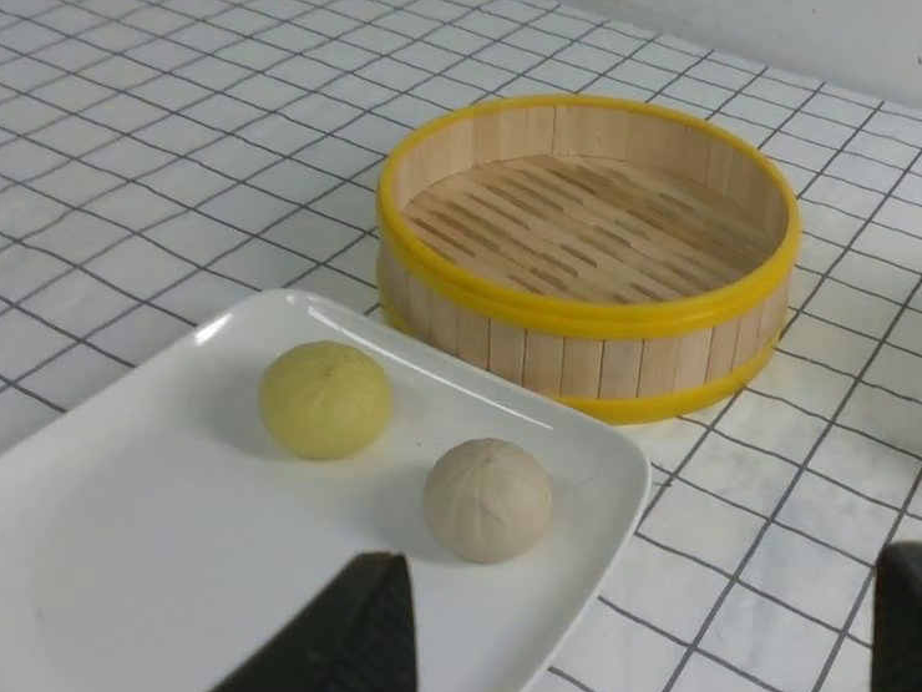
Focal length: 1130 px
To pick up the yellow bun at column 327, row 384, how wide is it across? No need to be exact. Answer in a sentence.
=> I'd say 6 cm.
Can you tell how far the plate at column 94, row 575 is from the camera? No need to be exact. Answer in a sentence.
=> I'd estimate 44 cm.
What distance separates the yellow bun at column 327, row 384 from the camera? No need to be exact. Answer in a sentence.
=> The yellow bun at column 327, row 384 sits about 49 cm away.
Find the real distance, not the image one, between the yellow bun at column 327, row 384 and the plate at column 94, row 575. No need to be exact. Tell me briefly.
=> roughly 12 cm
